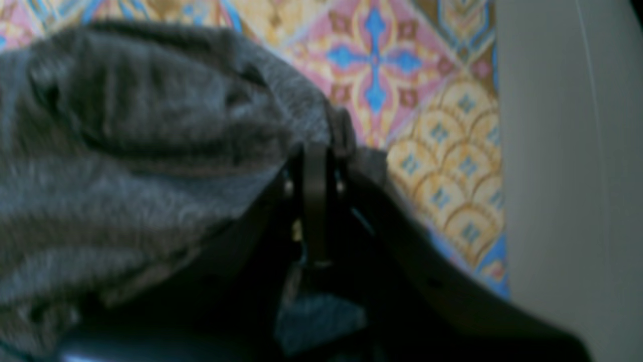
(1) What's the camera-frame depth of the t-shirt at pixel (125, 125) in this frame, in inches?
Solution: 5.0 in
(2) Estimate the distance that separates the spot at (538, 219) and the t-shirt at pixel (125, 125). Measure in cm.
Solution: 23.5 cm
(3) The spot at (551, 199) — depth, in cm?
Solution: 17.3 cm
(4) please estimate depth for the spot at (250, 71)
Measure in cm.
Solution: 13.5 cm
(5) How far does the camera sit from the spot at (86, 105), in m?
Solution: 0.125 m
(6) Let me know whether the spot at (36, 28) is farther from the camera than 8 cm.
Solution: Yes
